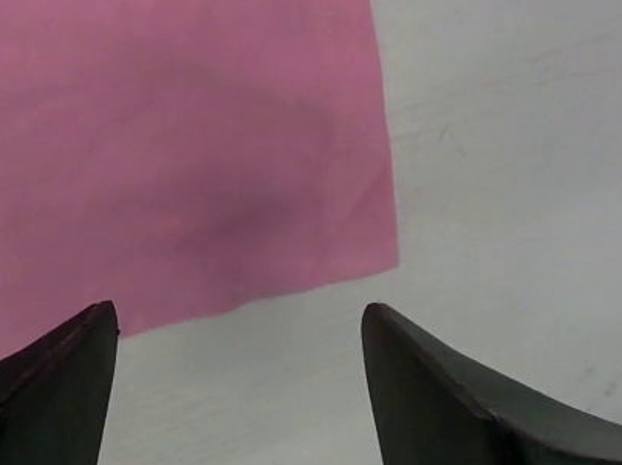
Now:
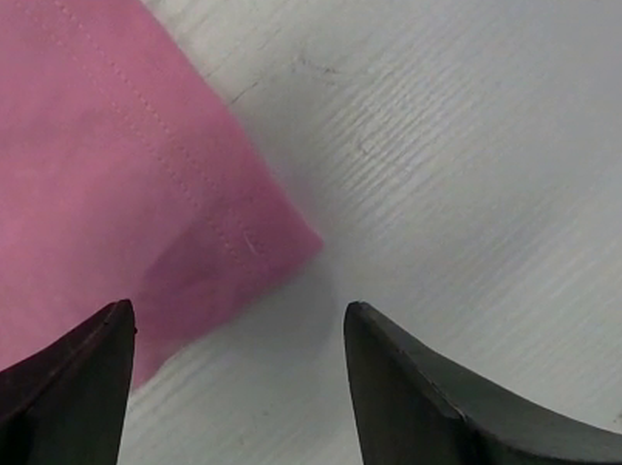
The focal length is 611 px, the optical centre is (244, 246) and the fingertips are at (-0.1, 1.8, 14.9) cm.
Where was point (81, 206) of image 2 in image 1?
[248, 162]
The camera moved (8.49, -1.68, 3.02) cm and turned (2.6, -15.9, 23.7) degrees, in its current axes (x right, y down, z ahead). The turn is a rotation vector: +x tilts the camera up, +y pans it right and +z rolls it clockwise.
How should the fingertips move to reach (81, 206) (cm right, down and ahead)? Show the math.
Same point in image 1: (248, 162)
Lens distortion: small
Corrected for the turn = (248, 162) rotated by (-2.6, 15.9, -23.7) degrees = (387, 157)
Shift in x = 387 - 81 = 306 px
Pixels from centre = 387 - 244 = 143 px
Depth = (focal length × move right - pixels from centre × move ahead) / shift = (611 × 8.49 - 143 × 3.02) / 306 = (5187.39 - 431.86) / 306 = 4755.53 / 306 = 15.5 cm
Right of the camera = (x - centre x) × depth / focal length = (81 - 244) × 15.5 / 611 = -4.1 cm
Down from the camera = (y - centre y) × depth / focal length = (206 - 246) × 15.5 / 611 = -1.0 cm
Offset = (right, down, depth) - fingertips = (-4.1, -1.0, 15.5) - (-0.1, 1.8, 14.9) = (-4.0, -2.8, 0.6) cm
Would closing now pinch that exact spot? no
